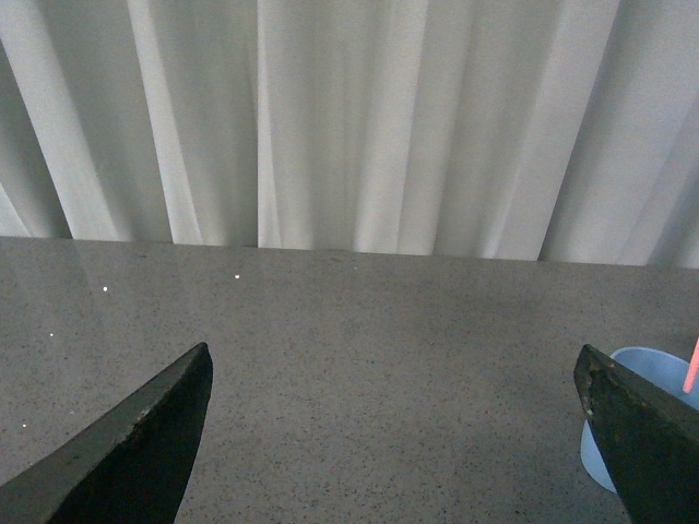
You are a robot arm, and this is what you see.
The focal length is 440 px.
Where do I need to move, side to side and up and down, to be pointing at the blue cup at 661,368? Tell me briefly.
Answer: Go 24.2 cm right and 17.4 cm down.
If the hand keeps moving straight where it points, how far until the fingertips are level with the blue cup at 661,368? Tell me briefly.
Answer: Around 18.2 cm forward.
